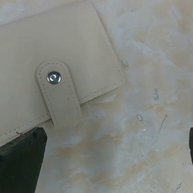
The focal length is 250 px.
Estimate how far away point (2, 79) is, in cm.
16.5
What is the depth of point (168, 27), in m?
0.229
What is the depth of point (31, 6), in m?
0.195
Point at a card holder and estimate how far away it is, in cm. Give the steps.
Position in the image: (35, 69)
Edges: (23, 19), (56, 126)
Size in the image = √((56 - 23)² + (126 - 19)²) = 112 px
Physical size ≈ 8.0 cm
Depth = focal length × physical size / size in the image = 250 × 8.0 / 112 = 17.9 cm
